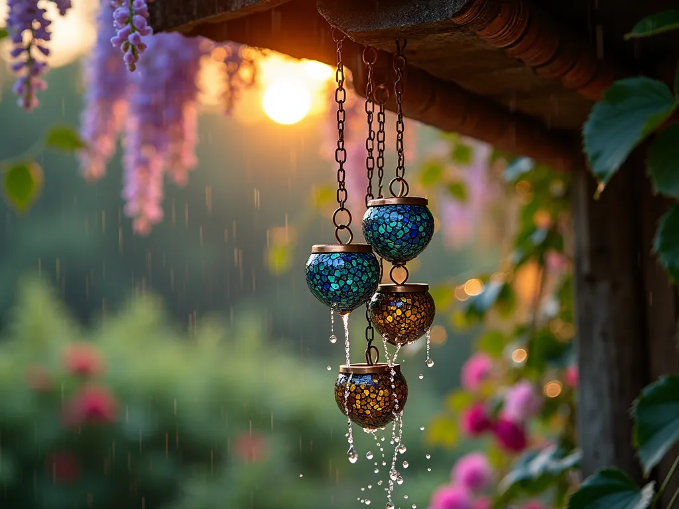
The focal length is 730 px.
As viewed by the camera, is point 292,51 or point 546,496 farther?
point 546,496

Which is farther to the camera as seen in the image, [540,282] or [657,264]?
[540,282]

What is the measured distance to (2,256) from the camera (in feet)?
14.0

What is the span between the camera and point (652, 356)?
128 cm

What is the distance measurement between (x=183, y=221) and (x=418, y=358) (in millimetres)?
1833

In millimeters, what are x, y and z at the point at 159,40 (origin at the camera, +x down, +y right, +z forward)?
(-404, -340, 1390)

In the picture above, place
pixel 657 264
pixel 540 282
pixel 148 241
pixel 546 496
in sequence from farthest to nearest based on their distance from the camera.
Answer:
pixel 148 241, pixel 546 496, pixel 540 282, pixel 657 264

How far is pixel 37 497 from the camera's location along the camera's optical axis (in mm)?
2822

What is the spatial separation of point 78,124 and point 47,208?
0.63 meters

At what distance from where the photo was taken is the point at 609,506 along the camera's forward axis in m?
0.84

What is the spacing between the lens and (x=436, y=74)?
3.23 ft

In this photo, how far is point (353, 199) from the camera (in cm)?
203

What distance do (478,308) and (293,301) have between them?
137 inches

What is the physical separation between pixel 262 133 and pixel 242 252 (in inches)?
32.3

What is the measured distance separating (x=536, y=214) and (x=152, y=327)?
250 cm

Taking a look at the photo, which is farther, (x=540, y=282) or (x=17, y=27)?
(x=540, y=282)

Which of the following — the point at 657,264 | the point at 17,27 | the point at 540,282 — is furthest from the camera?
the point at 540,282

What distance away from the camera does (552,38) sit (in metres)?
0.77

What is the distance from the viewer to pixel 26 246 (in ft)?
14.3

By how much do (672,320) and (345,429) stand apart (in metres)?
2.79

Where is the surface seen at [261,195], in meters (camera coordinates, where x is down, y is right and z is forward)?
(-0.40, -0.53, 5.00)

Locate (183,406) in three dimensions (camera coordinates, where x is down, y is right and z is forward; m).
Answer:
(0.68, -0.70, 3.29)

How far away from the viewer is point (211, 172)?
502 cm
